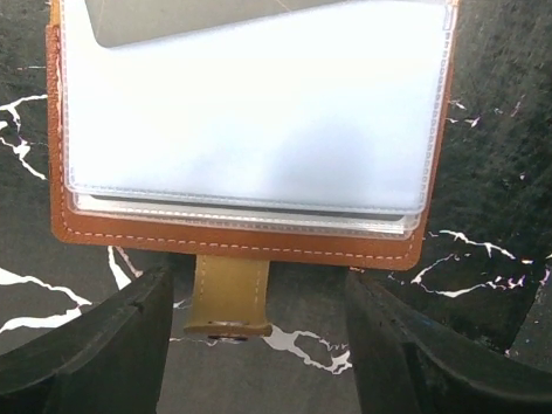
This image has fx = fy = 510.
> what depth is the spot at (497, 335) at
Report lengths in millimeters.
166
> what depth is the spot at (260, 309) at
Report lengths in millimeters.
144
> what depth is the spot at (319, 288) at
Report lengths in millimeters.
160
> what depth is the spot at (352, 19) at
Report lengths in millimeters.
121
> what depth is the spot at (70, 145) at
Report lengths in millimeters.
128
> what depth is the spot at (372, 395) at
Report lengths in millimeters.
113
